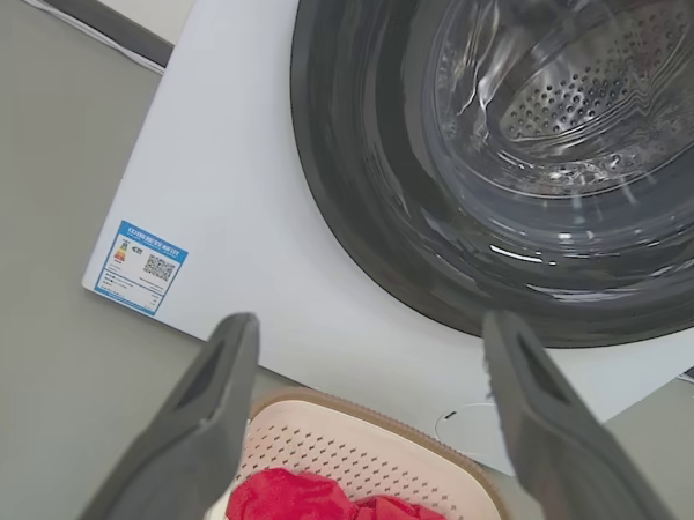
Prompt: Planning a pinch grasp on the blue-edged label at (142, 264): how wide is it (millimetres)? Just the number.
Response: 68

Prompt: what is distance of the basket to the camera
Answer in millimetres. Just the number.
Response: 564

